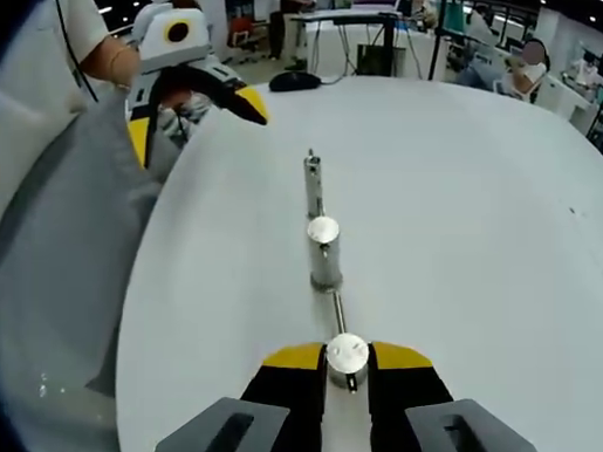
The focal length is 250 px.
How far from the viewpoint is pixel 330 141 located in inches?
12.62

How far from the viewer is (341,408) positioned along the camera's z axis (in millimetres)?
128

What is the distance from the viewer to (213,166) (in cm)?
30.9

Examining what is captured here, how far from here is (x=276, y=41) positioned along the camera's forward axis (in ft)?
10.400

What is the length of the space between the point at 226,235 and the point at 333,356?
0.524 feet

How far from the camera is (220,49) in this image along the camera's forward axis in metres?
3.291

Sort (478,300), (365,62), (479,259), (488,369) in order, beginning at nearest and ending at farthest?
(488,369) < (478,300) < (479,259) < (365,62)

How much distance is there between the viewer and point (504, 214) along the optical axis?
8.33 inches

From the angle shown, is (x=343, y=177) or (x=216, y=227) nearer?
(x=216, y=227)

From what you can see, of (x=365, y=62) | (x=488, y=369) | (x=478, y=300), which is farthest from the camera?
(x=365, y=62)

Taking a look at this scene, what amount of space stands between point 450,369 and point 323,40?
210.0 cm

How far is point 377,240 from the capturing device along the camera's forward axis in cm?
21.0

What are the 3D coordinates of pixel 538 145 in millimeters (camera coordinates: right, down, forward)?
(467, -175, 311)

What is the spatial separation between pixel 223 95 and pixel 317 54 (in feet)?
6.328

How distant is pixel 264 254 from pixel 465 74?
2.302 metres

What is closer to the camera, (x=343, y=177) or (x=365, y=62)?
(x=343, y=177)

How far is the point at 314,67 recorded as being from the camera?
1803 mm

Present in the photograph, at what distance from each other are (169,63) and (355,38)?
1887 mm

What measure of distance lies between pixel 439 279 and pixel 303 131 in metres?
0.269

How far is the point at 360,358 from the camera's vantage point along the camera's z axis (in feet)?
0.341

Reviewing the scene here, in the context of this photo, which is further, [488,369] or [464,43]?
[464,43]

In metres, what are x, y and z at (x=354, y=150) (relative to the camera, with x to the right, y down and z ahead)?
(0.065, -0.097, 0.301)

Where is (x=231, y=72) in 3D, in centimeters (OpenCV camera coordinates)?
(-8.1, -16.2, 22.1)
